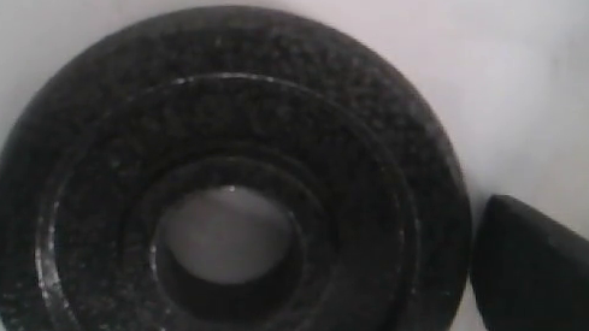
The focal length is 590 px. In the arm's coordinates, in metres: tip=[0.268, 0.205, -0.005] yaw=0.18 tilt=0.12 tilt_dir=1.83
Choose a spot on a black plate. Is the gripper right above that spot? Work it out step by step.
Black plate: pixel (234, 130)
Spot straight below the gripper: (240, 238)
Offset right in the picture ≈ -0.001 m
Offset up in the picture ≈ 0.028 m
Picture right, in the arm's axes = (cos(yaw), sin(yaw)) = (cos(0.18), sin(0.18)) = (0.984, 0.179)
Picture up, in the arm's axes = (-sin(yaw), cos(yaw)) = (-0.179, 0.984)
Move = offset right * picture right + offset up * picture up = -0.001 * (0.984, 0.179) + 0.028 * (-0.179, 0.984) = (-0.006, 0.027) m
Target = tip + move = (0.268, 0.205) + (-0.006, 0.027) = (0.262, 0.232) m
Length of the move = sqrt((-0.006)^2 + 0.027^2) = 0.028 m
Lined up (within 0.02 m)? 0.028 >= 0.02, so no
